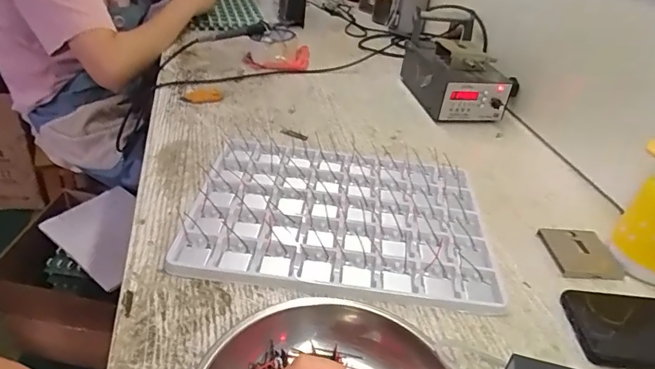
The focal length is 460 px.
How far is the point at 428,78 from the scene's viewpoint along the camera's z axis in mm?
741

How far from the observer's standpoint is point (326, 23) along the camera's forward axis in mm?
1102

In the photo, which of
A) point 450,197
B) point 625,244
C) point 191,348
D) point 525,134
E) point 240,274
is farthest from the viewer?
point 525,134

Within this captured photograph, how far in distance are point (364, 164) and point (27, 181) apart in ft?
3.707

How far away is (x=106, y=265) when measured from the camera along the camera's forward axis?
832 millimetres

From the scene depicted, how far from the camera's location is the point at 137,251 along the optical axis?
0.438 meters

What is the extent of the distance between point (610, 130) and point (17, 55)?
1025mm

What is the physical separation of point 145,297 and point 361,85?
1.739ft

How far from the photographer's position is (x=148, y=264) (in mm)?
424

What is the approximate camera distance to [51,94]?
3.032ft

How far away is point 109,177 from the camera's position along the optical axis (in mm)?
1014

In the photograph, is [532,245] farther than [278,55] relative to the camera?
No

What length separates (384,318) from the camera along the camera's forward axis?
0.367 meters

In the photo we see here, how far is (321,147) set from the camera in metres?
0.613

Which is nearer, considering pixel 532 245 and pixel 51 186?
pixel 532 245

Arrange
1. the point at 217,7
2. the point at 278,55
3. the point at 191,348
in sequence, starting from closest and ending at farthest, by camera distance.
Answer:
the point at 191,348, the point at 278,55, the point at 217,7

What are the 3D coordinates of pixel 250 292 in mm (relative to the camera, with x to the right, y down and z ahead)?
(-69, 96, 411)

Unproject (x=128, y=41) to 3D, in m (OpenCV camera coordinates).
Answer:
(-0.346, -0.248, 0.805)

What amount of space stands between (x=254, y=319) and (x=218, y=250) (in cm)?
11.1

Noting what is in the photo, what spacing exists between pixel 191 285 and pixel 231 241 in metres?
0.058

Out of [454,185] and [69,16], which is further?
[69,16]

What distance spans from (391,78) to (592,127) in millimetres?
335

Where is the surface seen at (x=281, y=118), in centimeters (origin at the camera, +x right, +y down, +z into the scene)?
(-6.9, -9.8, 69.0)
